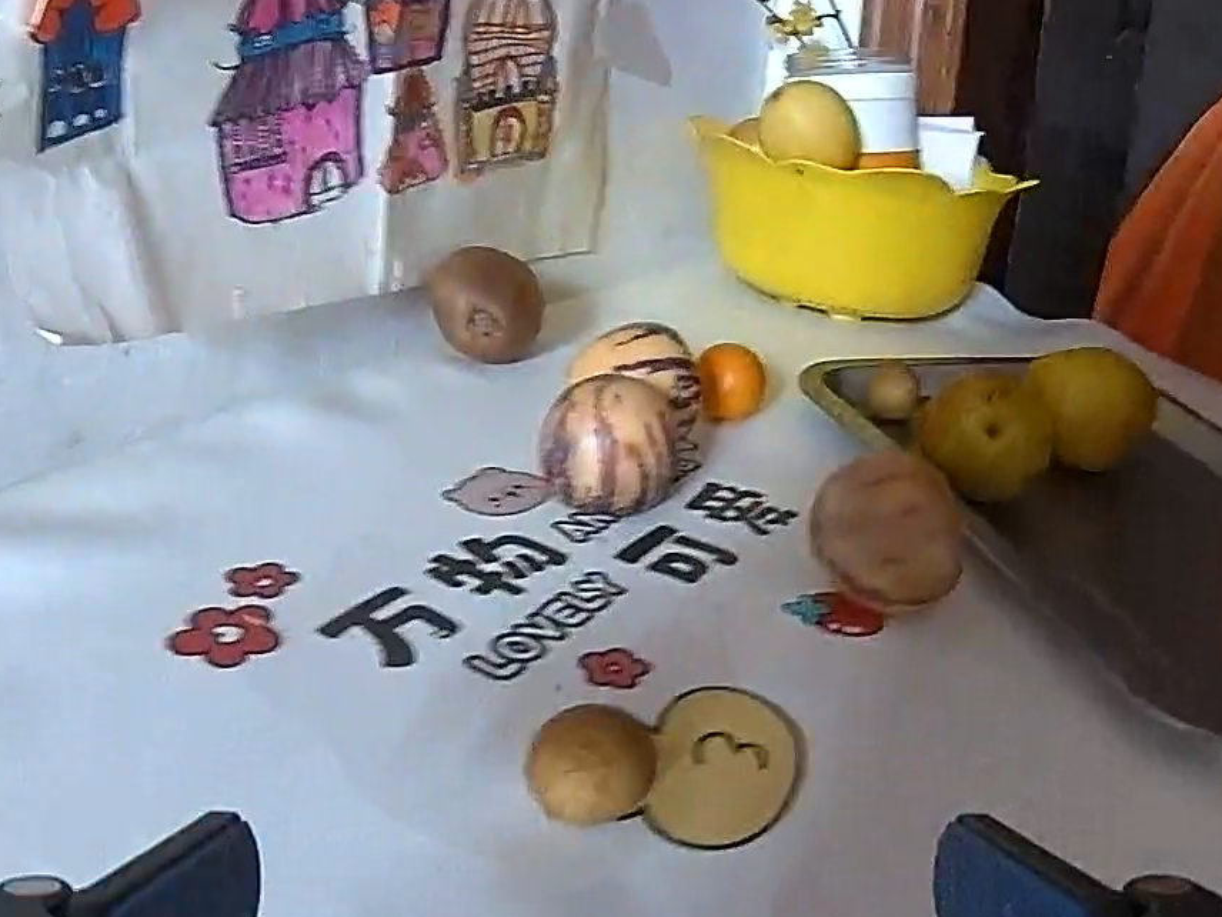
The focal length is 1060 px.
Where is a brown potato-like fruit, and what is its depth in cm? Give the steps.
Position in the image: (884, 527)
Edges: (848, 463), (930, 604)
Size in the image = sqrt((930 - 848)^2 + (604 - 463)^2) = 163 px
Physical size: about 4.8 cm
Distance from the camera = focal length * physical size / size in the image = 1060 * 4.8 / 163 = 31.2 cm
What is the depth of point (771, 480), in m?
0.399
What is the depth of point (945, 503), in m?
0.298
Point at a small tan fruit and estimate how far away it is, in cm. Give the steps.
Position in the image: (591, 763)
Edges: (524, 765), (657, 765)
Size in the image = 657 - 524 = 133 px
Physical size: about 2.8 cm
Distance from the camera = focal length * physical size / size in the image = 1060 * 2.8 / 133 = 22.3 cm
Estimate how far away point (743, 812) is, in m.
0.236
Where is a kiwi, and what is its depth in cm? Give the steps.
Position in the image: (484, 306)
Edges: (463, 247), (514, 362)
Size in the image = sqrt((514 - 463)^2 + (362 - 247)^2) = 126 px
Physical size: about 5.9 cm
Distance from the camera = focal length * physical size / size in the image = 1060 * 5.9 / 126 = 49.6 cm
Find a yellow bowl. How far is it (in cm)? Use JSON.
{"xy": [852, 234], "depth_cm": 55.8}
